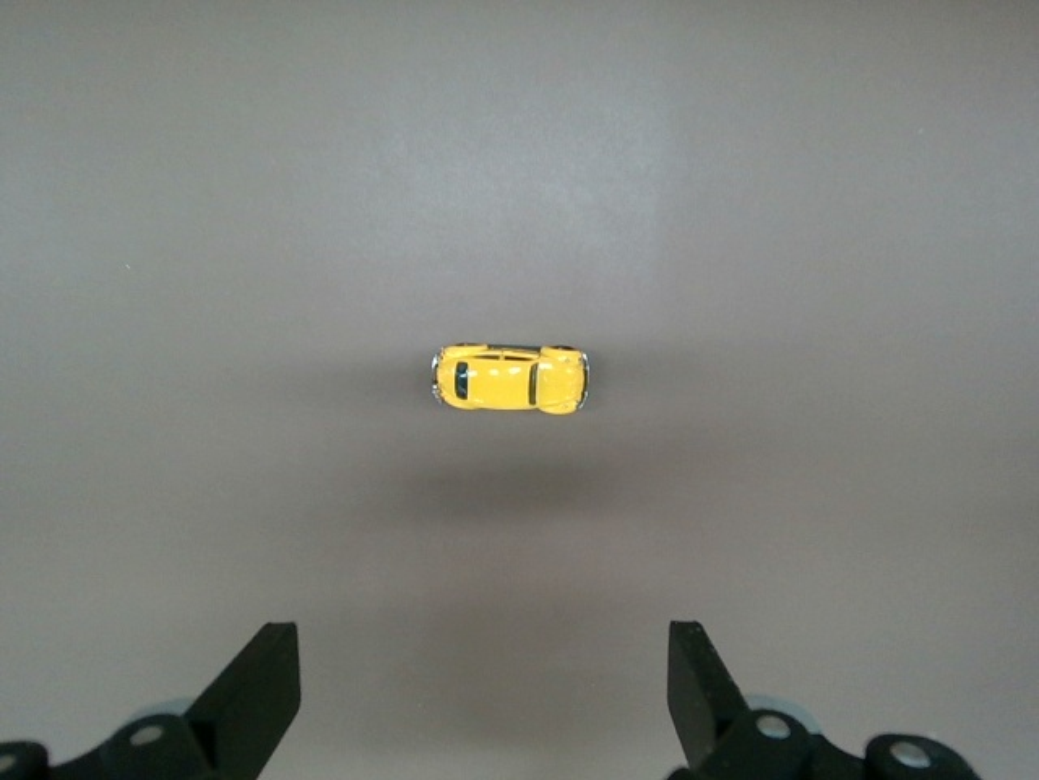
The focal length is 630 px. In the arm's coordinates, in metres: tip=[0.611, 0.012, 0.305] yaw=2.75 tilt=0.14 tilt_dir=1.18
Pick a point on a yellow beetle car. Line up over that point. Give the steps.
Yellow beetle car: pixel (474, 374)
Going straight down, the gripper lands at: (509, 394)
Error right in the image: about -0.023 m
Error up in the image: about 0.014 m
Image right, in the arm's axes = (cos(yaw), sin(yaw)) = (cos(2.75), sin(2.75)) = (-0.924, 0.382)
Image up, in the arm's axes = (-sin(yaw), cos(yaw)) = (-0.382, -0.924)
Move = error right * image right + error up * image up = -0.023 * (-0.924, 0.382) + 0.014 * (-0.382, -0.924) = (0.016, -0.022) m
Target = tip + move = (0.611, 0.012) + (0.016, -0.022) = (0.627, -0.010) m
Distance to move = sqrt(0.016^2 + (-0.022)^2) = 0.027 m
Lined up before moving (within 0.02 m)? 0.027 >= 0.02, so no
